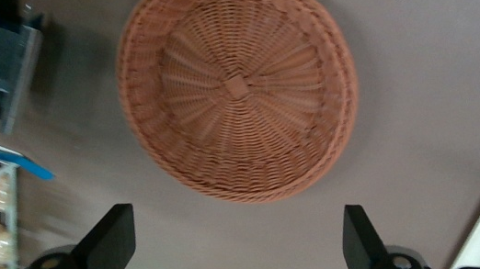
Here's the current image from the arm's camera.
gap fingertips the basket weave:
298 millimeters
